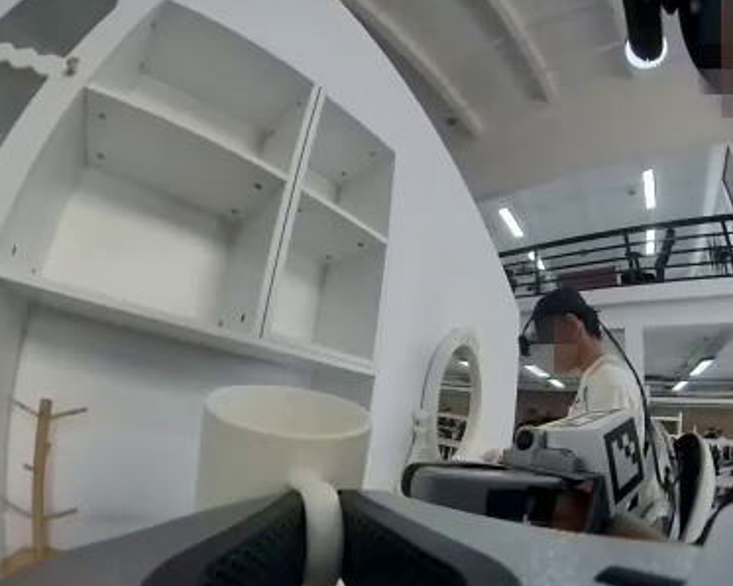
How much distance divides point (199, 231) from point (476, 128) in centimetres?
527.6

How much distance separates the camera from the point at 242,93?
66.8 cm

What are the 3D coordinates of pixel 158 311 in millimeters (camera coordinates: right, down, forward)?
(-285, 16, 347)

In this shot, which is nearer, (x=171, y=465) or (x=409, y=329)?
(x=171, y=465)

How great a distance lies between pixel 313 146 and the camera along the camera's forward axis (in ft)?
2.719

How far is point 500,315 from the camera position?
198.8 centimetres

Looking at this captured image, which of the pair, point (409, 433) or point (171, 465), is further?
point (409, 433)

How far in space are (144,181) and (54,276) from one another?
27.7cm

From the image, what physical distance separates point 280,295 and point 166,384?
36.4 centimetres

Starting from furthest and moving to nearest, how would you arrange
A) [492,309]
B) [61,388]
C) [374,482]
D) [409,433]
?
[492,309] > [409,433] > [374,482] > [61,388]

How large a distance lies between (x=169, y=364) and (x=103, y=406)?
6.57 inches

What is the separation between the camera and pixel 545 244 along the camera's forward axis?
4209mm

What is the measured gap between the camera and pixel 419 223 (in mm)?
1368

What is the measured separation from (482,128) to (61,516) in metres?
5.947

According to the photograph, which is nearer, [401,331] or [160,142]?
[160,142]

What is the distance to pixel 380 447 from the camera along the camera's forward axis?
0.962 meters

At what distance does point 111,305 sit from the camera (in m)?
0.305

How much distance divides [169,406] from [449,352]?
43.67 inches

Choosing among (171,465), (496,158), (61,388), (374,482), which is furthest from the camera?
(496,158)

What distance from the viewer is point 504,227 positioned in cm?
545.6

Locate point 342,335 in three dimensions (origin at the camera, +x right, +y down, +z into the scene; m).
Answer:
(-0.057, 0.104, 0.731)

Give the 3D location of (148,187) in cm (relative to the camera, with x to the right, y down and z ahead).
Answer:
(-47.2, -25.8, 55.5)

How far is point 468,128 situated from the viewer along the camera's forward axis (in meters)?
4.713
